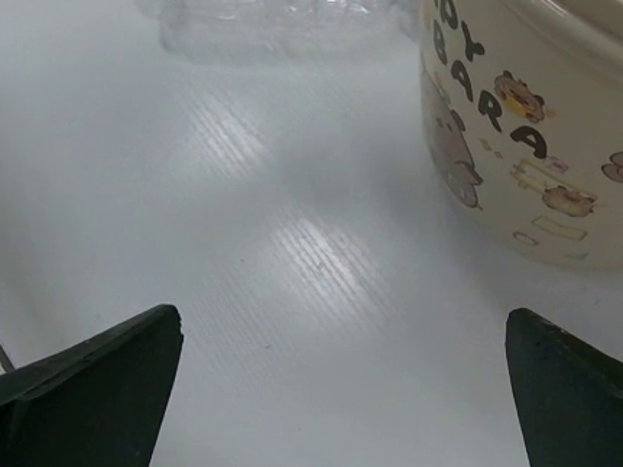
Q1. Compute the depth of the spot at x=538, y=180 in camera coordinates. Measure in mm.
A1. Approximately 233 millimetres

Q2. Who's farther from the camera here, the point at x=42, y=414 or the point at x=435, y=94?
A2. The point at x=435, y=94

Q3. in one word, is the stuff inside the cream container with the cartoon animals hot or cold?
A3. unknown

Q4. distance from camera to the point at x=460, y=420? Measure in mm.
A4. Approximately 333 millimetres

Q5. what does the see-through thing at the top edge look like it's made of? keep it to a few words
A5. clear plastic, it seems

Q6. How far back from the lens is the point at x=393, y=152? Measure in mm.
A6. Approximately 388 millimetres

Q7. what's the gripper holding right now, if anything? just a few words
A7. nothing, it's empty

